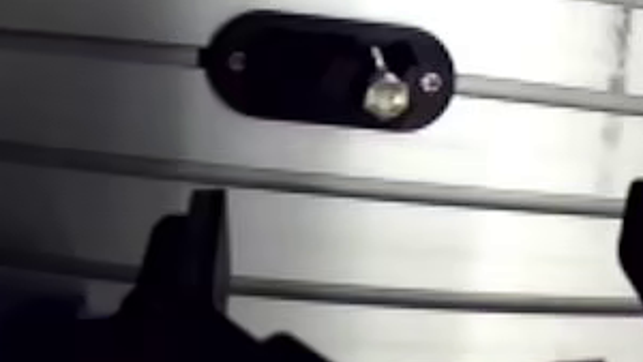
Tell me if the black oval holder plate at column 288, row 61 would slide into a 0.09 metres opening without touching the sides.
Yes.
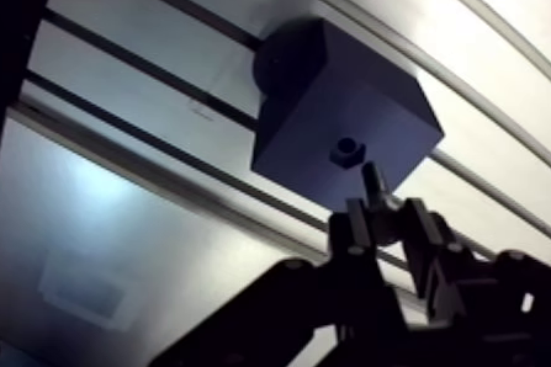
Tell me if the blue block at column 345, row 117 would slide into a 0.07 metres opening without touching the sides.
No.
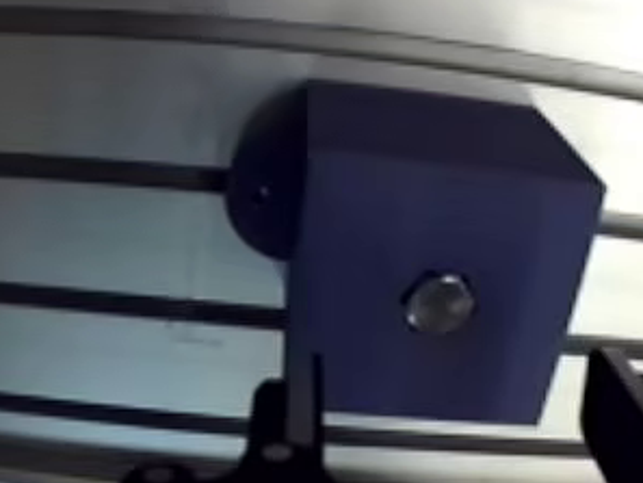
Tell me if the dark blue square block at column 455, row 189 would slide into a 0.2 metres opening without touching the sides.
Yes.
